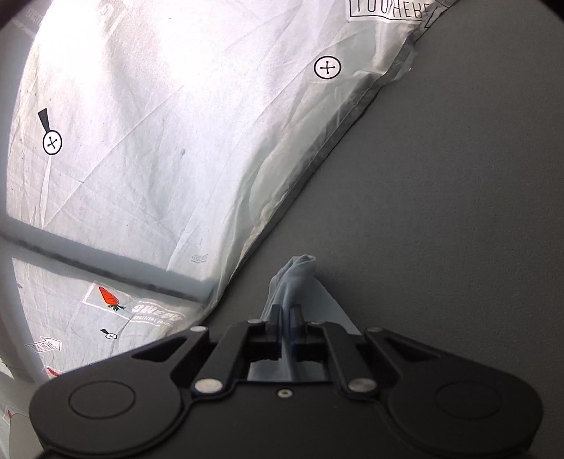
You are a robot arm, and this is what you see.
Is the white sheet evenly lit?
No, it has bright areas and a darker shadow band across it.
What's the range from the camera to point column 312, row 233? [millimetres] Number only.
260
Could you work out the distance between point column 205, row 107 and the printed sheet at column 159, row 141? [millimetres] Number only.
58
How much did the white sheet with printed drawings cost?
Can't tell from the photo
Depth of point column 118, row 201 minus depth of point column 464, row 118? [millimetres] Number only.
103
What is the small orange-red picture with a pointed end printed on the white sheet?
A carrot
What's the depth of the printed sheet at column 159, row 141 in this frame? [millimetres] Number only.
226
